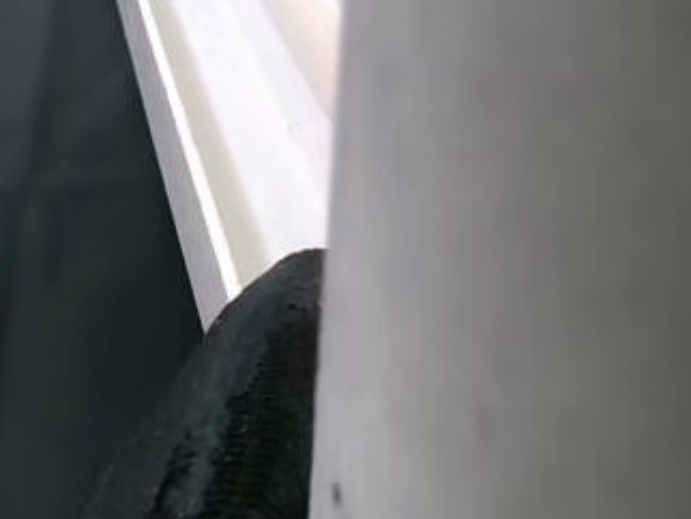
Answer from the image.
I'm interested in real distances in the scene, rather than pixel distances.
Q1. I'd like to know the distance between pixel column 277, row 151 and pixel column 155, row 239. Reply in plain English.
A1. Looks like 1.5 in.

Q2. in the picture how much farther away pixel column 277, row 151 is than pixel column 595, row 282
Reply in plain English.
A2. Around 7.2 in, I think.

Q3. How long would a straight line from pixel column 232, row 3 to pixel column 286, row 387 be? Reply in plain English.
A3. It comes to 10.0 in.

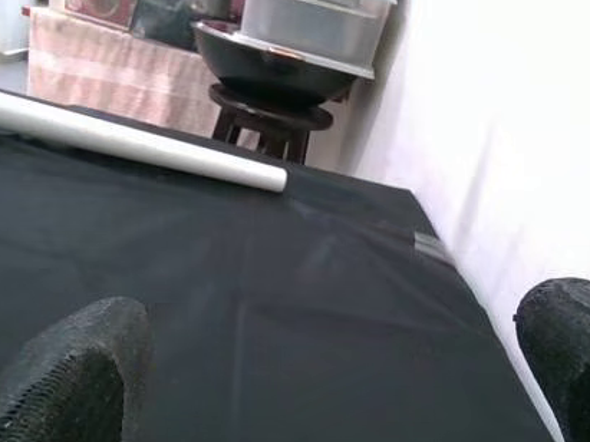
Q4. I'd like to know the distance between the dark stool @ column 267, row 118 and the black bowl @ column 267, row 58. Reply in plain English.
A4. Looks like 5.1 in.

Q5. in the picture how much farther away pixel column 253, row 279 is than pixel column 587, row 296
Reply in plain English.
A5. Around 13.9 in, I think.

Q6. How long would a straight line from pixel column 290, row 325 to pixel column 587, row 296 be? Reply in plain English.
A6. It comes to 12.5 in.

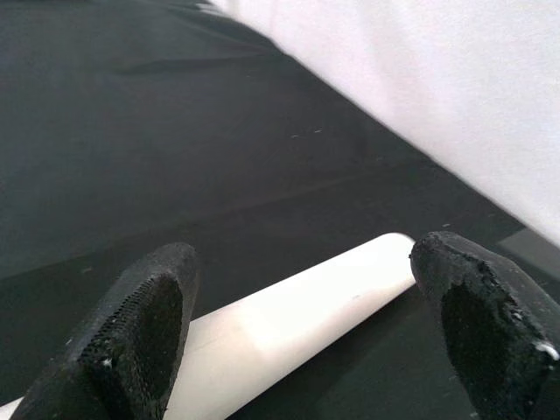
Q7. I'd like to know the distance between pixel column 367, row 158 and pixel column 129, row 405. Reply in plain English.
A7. Looks like 12.1 in.

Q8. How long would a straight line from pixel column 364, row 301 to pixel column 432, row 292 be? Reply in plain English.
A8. It comes to 2.9 in.

